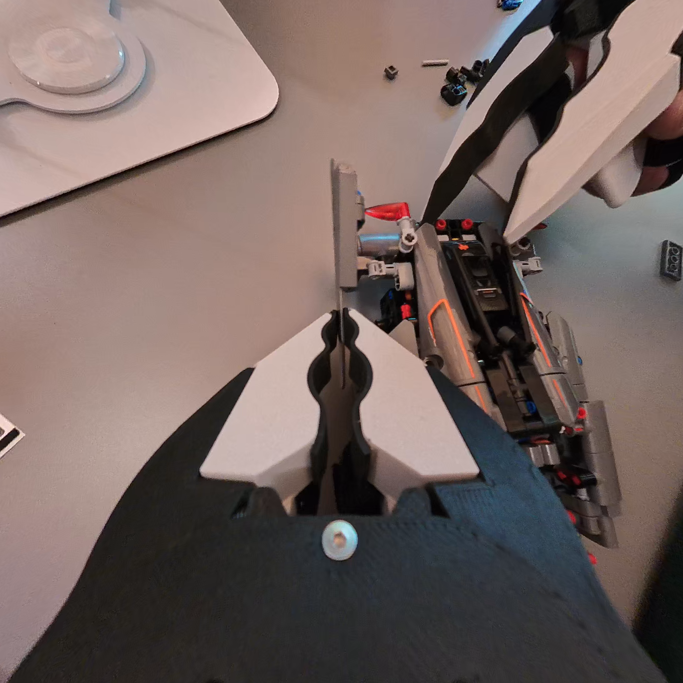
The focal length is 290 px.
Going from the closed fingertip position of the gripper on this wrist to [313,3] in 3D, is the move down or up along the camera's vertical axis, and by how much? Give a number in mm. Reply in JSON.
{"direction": "up", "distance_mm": 264}

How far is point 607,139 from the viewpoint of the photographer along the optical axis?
97mm

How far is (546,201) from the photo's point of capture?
106 mm

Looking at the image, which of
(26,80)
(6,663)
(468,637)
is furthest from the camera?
(26,80)

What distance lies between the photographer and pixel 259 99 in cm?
20.5

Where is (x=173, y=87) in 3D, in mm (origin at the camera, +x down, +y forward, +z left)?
(-174, 196, 115)

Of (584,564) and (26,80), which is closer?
(584,564)

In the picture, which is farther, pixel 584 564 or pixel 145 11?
pixel 145 11

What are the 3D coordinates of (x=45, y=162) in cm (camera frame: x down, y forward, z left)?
(-10.8, 17.2, 17.8)

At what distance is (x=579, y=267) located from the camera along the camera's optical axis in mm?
219

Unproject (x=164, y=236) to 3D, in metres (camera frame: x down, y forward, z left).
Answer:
(-0.065, 0.177, 0.109)

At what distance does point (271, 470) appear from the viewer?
0.211 feet

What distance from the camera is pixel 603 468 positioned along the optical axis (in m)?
0.136

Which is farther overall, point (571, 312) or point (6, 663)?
point (571, 312)

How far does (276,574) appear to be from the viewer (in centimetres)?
4.5

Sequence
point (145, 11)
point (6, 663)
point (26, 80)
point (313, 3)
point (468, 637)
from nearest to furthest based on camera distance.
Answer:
point (468, 637) → point (6, 663) → point (26, 80) → point (145, 11) → point (313, 3)

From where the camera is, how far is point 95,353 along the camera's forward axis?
157mm

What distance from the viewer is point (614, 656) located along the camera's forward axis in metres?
0.041

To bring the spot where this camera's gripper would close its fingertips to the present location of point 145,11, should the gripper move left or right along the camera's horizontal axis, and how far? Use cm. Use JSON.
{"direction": "left", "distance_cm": 14.1}

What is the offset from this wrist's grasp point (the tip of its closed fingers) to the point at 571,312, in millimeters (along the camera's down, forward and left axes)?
(-5, 57, -168)

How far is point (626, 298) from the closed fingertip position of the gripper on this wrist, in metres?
0.228

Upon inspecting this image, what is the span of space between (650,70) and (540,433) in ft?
0.416

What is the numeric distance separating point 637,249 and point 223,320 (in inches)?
12.62

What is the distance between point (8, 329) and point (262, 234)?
0.478 ft

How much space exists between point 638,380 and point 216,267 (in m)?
0.300

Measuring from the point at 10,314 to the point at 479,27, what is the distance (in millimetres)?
420

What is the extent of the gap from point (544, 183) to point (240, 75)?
22.3 centimetres
